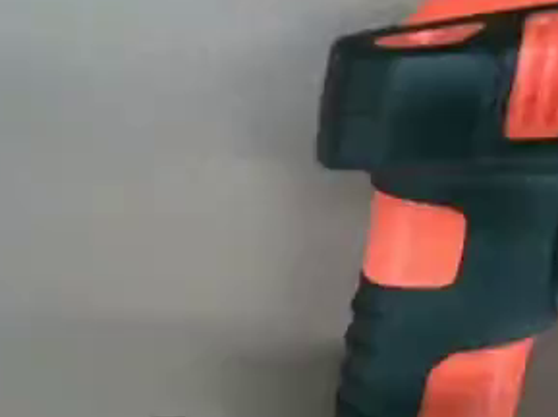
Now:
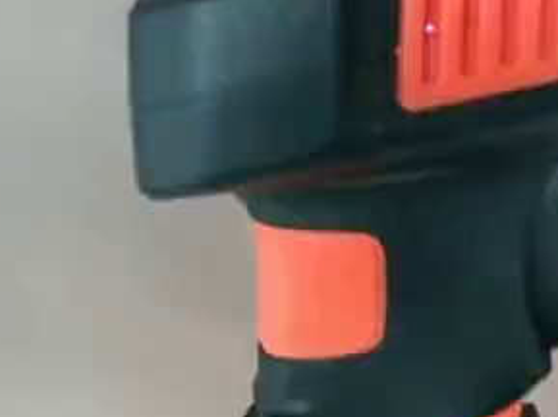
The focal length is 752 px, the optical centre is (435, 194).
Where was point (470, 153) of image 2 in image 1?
moved
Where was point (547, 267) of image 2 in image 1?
moved
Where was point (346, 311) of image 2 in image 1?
moved
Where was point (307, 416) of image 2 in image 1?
moved
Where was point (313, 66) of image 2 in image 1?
moved
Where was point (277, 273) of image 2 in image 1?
moved
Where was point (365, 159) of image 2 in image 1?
moved
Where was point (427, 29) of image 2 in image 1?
moved
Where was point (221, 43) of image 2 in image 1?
moved
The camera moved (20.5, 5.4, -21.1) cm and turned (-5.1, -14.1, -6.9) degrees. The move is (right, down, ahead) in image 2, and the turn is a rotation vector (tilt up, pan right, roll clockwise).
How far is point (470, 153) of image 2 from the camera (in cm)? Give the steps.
Same point in image 1: it moved, so can't triangulate
Estimated depth ≈ 9.3 cm
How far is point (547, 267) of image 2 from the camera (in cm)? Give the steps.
Same point in image 1: it moved, so can't triangulate
Estimated depth ≈ 11.0 cm
